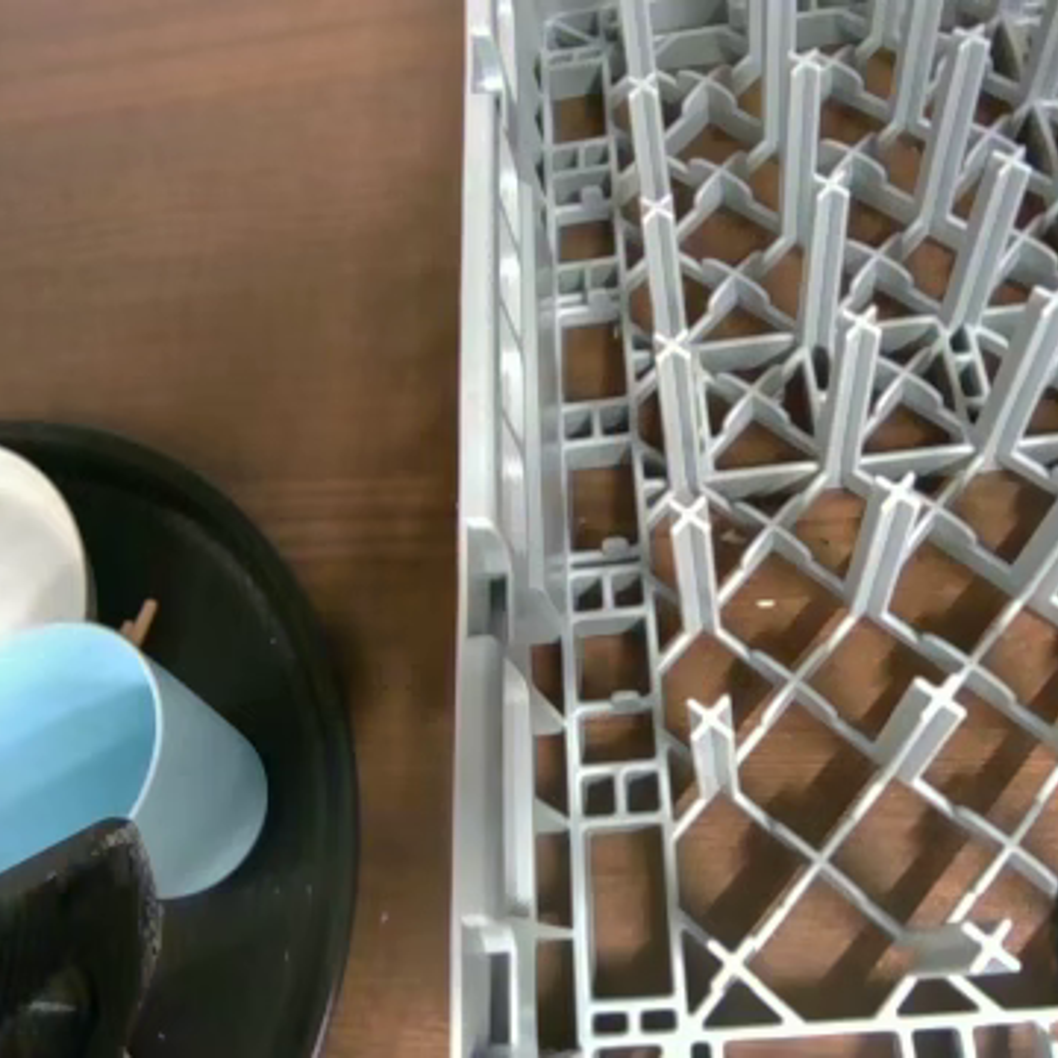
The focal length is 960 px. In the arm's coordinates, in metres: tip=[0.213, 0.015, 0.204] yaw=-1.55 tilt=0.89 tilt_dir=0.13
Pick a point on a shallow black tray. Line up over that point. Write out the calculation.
Shallow black tray: pixel (239, 1000)
Where the gripper would land: (698, 954)
Offset right in the image ~ -0.145 m
Offset up in the image ~ -0.014 m
Image right, in the arm's axes = (cos(yaw), sin(yaw)) = (cos(-1.55), sin(-1.55)) = (0.021, -1.000)
Image up, in the arm's axes = (-sin(yaw), cos(yaw)) = (1.000, 0.021)
Move = offset right * image right + offset up * image up = -0.145 * (0.021, -1.000) + (-0.014) * (1.000, 0.021) = (-0.017, 0.145) m
Goal = tip + move = (0.213, 0.015) + (-0.017, 0.145) = (0.196, 0.160) m
Length of the move = sqrt((-0.017)**2 + 0.145**2) = 0.146 m
Already lined up (within 0.02 m)? 0.146 >= 0.02, so no
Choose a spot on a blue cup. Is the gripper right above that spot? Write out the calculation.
Blue cup: pixel (69, 739)
Where the gripper would land: (698, 954)
Offset right in the image ~ -0.185 m
Offset up in the image ~ 0.058 m
Image right, in the arm's axes = (cos(yaw), sin(yaw)) = (cos(-1.55), sin(-1.55)) = (0.021, -1.000)
Image up, in the arm's axes = (-sin(yaw), cos(yaw)) = (1.000, 0.021)
Move = offset right * image right + offset up * image up = -0.185 * (0.021, -1.000) + 0.058 * (1.000, 0.021) = (0.054, 0.186) m
Goal = tip + move = (0.213, 0.015) + (0.054, 0.186) = (0.267, 0.201) m
Length of the move = sqrt(0.054**2 + 0.186**2) = 0.194 m
Lined up (within 0.02 m)? 0.194 >= 0.02, so no
